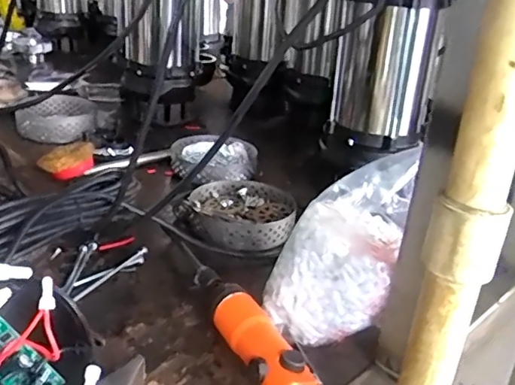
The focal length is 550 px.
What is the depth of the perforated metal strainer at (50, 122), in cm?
93.8
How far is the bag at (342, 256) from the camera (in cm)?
49.8
